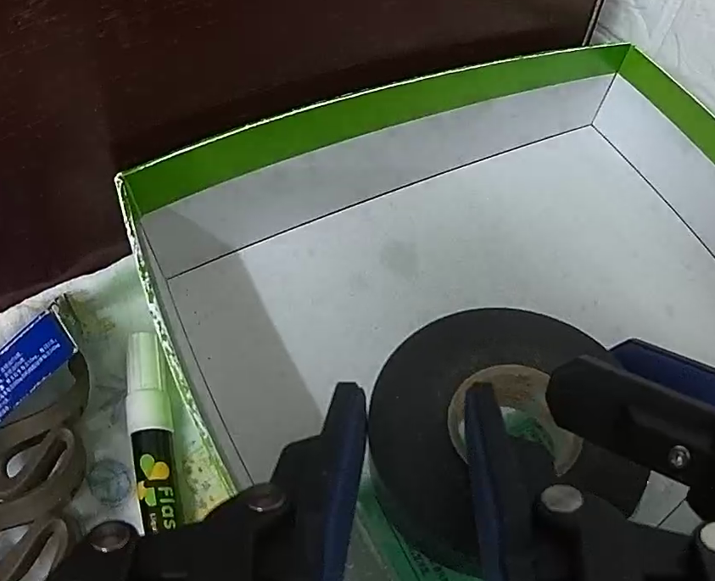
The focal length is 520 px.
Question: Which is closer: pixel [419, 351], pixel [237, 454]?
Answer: Pixel [419, 351] is closer.

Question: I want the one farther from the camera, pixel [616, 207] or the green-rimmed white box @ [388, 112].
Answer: The more distant is pixel [616, 207].

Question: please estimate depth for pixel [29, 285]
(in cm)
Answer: Approximately 19 centimetres.

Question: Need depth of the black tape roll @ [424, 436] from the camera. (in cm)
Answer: It's 12 centimetres away.

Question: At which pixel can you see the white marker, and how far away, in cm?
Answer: [147, 436], 17 centimetres

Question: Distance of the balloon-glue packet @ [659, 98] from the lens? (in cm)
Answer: I don't see a balloon-glue packet.

